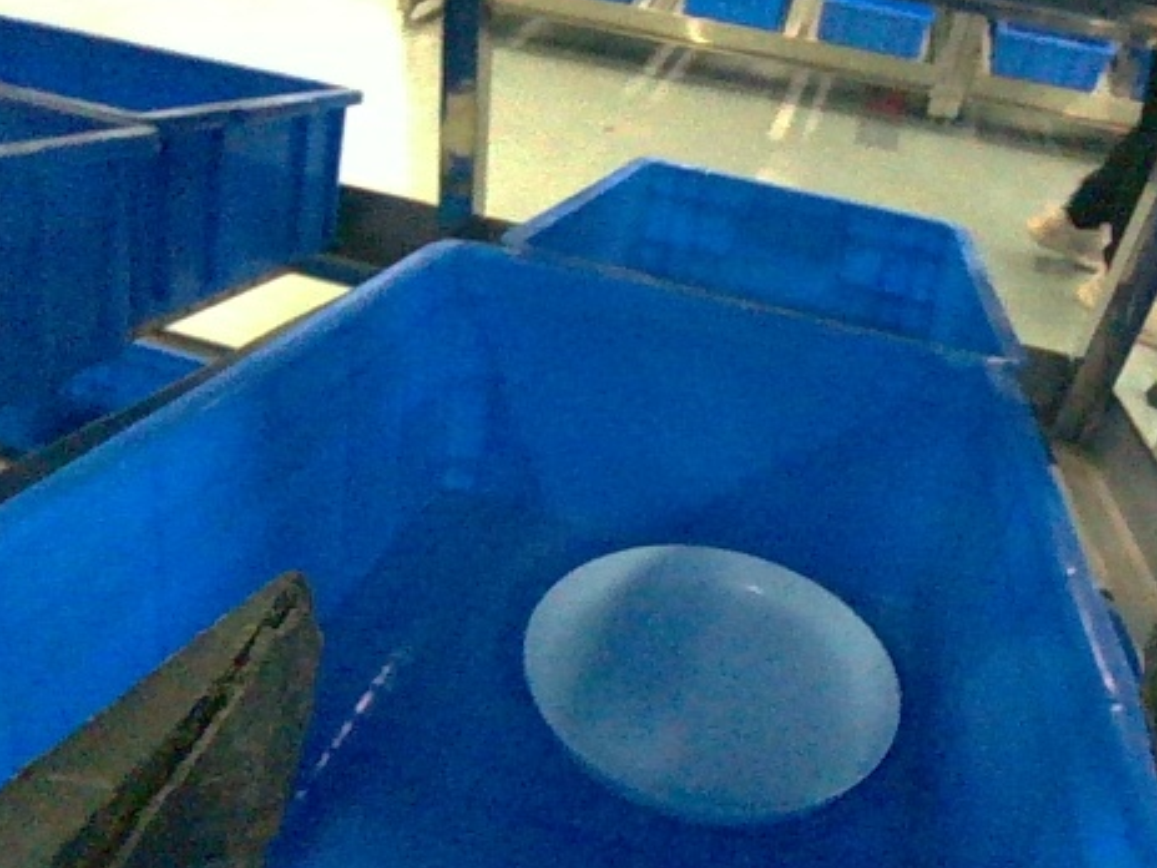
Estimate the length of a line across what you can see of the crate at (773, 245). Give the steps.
True size ≈ 33.7 cm
Opposite edges: (572, 200), (995, 296)
Apparent size = √((995 - 572)² + (296 - 200)²) = 434 px
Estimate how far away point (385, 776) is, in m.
0.434
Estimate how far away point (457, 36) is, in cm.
94.9
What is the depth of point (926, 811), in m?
0.437
